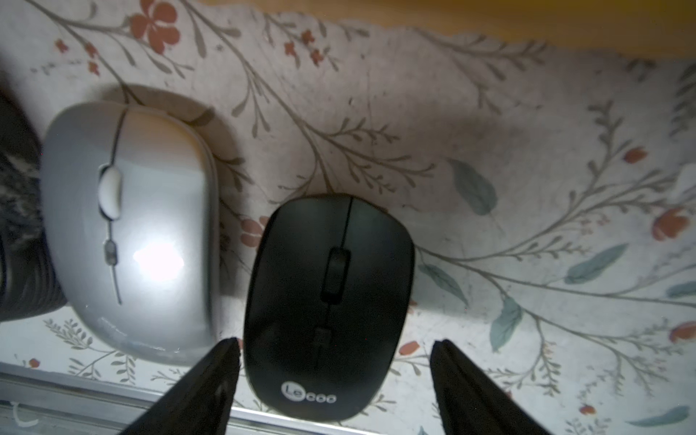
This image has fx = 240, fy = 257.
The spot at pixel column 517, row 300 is 0 mm above the table.
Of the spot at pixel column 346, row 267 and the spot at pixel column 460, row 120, the spot at pixel column 460, row 120 is lower.
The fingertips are 22 mm off the table.
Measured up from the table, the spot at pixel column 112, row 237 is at 24 mm.
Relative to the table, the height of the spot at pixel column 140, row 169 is 20 mm.
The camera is 89 mm above the table.
